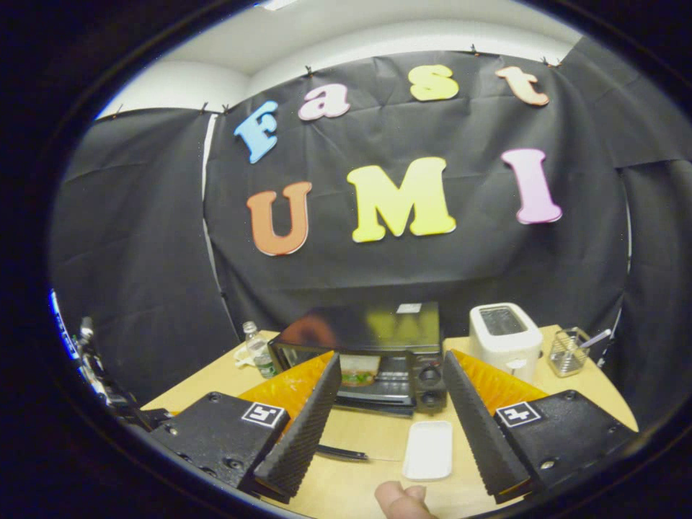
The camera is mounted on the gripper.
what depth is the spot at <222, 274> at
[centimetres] Around 108.8 centimetres
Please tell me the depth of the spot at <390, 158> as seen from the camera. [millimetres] Around 737 millimetres
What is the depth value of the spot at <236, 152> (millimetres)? Around 964 millimetres
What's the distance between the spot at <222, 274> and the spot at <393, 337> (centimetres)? Around 101.4 centimetres
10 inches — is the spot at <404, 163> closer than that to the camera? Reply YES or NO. NO
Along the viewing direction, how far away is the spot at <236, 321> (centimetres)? Around 111.3 centimetres
